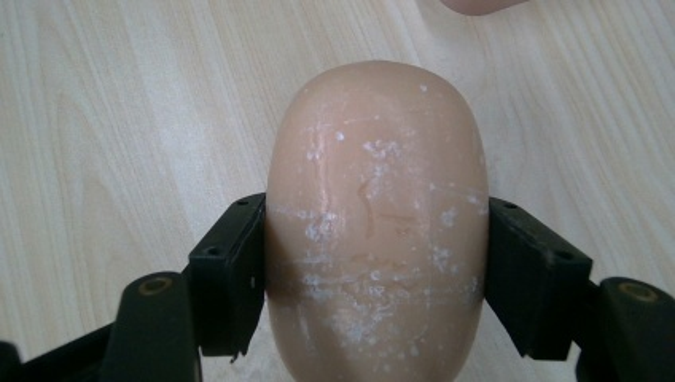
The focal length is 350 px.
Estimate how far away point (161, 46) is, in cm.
16.3
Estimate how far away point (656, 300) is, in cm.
6.3
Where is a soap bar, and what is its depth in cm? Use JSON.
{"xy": [376, 220], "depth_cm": 6.8}
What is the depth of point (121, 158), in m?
0.157
